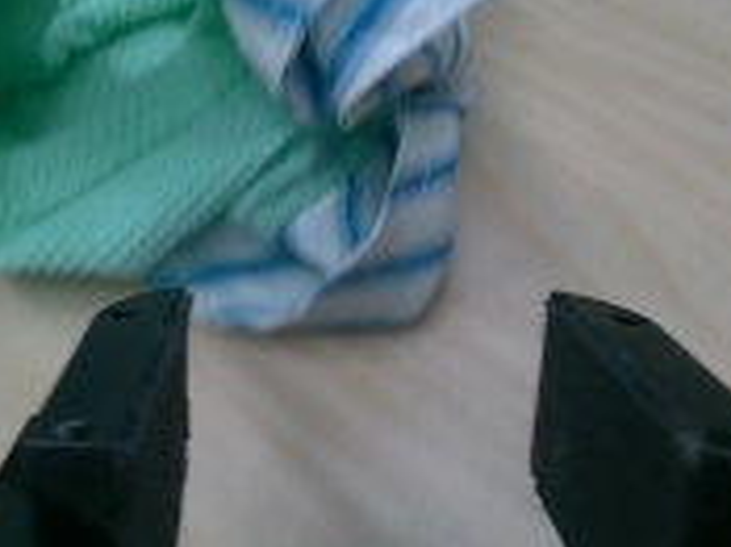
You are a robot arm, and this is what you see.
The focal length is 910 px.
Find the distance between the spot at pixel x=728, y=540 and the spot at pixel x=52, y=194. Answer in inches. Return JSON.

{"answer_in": 4.9}

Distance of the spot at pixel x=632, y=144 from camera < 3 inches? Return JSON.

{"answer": false}

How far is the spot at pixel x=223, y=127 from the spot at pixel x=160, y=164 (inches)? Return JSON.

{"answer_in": 0.5}

